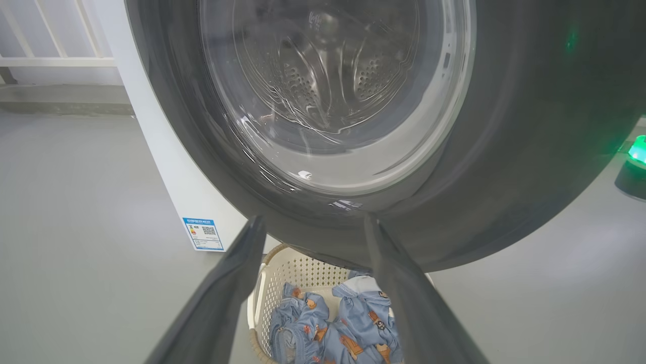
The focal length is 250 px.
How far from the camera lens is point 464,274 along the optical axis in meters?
0.584

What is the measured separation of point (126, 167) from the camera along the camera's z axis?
86.8 centimetres

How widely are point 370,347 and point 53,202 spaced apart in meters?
0.951

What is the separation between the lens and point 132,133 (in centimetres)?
105.9

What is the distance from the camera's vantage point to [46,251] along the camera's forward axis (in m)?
0.584

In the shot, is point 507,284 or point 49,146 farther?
point 49,146

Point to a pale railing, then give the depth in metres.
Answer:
(50,62), 1.023 metres

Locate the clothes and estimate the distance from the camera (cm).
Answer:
[333, 328], 43.3 cm

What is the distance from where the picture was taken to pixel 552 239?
2.209 feet

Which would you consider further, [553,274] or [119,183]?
[119,183]

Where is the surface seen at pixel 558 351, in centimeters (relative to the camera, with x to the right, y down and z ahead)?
(45.7, 34.1, 44.9)

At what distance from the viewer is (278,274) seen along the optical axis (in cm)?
49.3

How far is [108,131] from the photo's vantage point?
3.491 feet

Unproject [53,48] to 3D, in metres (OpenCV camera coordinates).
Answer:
(-1.128, -0.527, 0.987)

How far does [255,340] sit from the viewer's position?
34.3 centimetres

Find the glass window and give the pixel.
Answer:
(333,90)

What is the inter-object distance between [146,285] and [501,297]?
0.780m

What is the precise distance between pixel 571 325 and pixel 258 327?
24.80 inches

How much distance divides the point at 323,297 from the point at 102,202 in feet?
2.323
